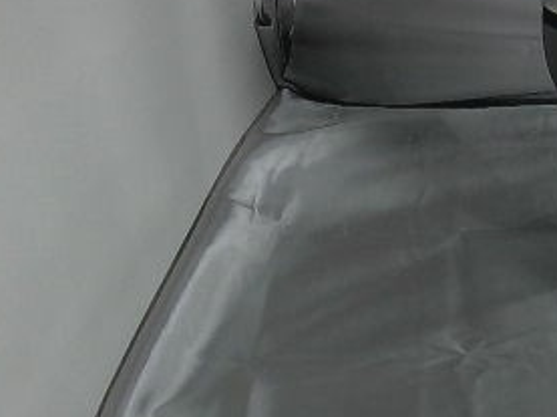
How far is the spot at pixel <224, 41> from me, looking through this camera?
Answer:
103.6 cm.
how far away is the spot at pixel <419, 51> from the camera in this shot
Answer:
128.9 cm.
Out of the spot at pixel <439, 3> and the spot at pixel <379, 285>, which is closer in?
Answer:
The spot at pixel <379, 285>.
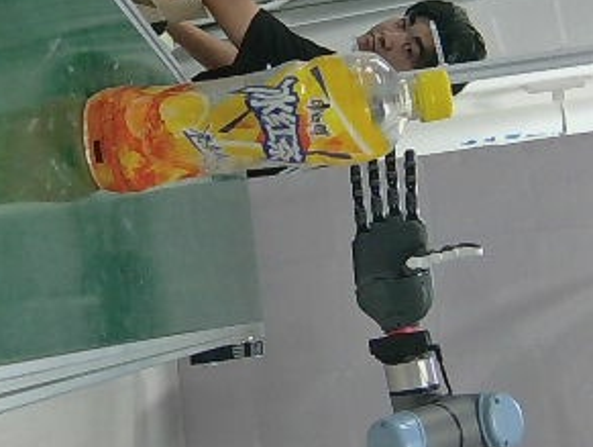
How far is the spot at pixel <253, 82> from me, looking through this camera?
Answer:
58.4 cm.
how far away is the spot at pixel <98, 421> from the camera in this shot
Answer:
121.1 cm.
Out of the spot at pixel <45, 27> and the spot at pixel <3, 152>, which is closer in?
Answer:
The spot at pixel <3, 152>.
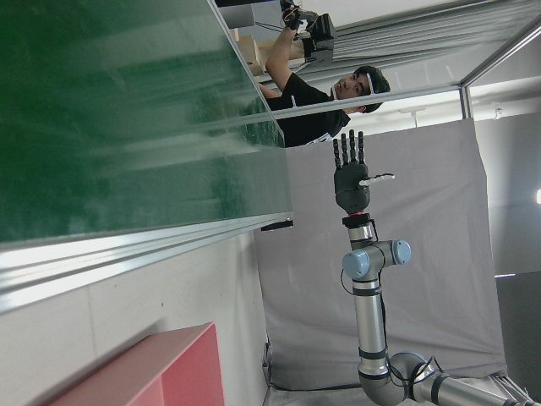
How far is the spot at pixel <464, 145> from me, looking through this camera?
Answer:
153.9 cm.
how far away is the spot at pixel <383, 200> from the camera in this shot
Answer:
158.0 cm.
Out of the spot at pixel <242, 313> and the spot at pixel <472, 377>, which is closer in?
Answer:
The spot at pixel <242, 313>.
